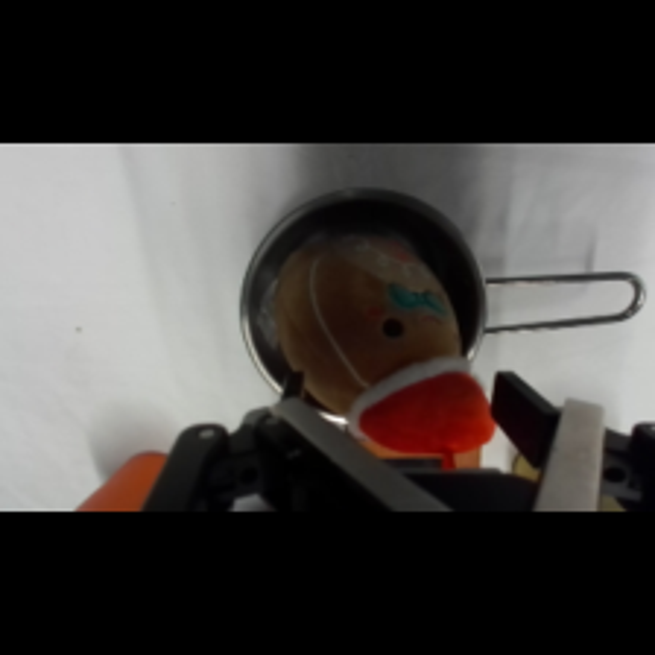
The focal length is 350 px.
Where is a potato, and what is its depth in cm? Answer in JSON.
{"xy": [352, 317], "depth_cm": 15.0}
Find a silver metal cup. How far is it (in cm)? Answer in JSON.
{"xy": [314, 241], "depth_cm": 18.6}
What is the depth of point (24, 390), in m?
0.264
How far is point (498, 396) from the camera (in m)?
0.140
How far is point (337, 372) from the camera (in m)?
0.151
